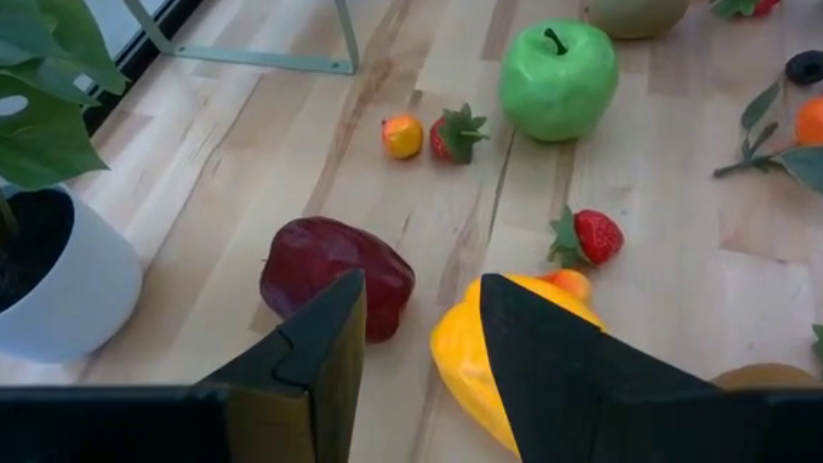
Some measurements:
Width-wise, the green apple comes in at 71 mm.
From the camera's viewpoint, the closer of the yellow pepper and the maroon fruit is the yellow pepper.
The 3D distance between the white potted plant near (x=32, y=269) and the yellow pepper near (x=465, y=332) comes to 232 mm.
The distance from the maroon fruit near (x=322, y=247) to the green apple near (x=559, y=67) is 180 mm.
